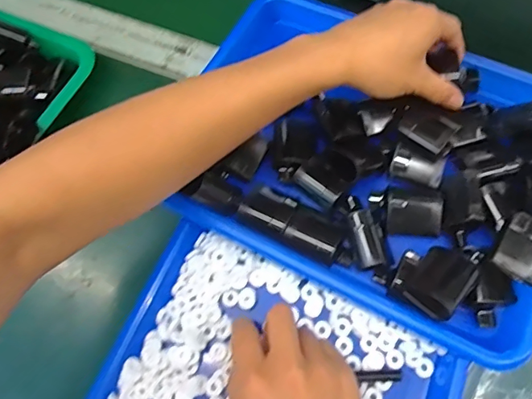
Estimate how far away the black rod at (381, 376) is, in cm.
36.7
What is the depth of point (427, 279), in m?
0.331
